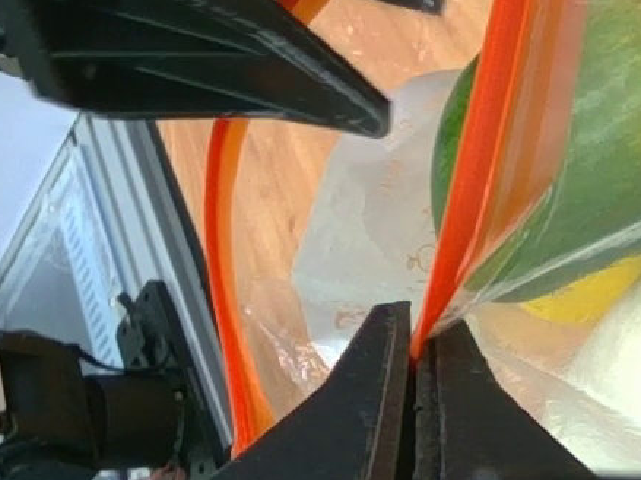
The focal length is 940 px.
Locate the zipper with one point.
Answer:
[517,9]

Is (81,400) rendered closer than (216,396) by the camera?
Yes

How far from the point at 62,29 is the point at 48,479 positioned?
1.384 ft

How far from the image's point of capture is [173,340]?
0.67 m

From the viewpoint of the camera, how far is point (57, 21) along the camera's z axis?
0.21 meters

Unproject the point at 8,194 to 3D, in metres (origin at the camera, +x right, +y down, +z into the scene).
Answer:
(-0.285, -0.042, 0.897)

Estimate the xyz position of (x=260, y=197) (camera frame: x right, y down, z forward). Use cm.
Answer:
(-3.7, -2.7, 61.0)

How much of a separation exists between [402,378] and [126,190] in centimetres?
67.0

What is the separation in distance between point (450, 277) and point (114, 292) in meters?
0.66

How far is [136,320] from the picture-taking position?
0.70 metres

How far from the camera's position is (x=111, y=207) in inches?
30.45

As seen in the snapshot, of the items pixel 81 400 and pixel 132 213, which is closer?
pixel 81 400

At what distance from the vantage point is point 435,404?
99 mm

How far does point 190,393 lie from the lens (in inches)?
25.48

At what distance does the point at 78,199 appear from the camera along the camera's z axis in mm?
827

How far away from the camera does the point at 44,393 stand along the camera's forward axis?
1.877 feet
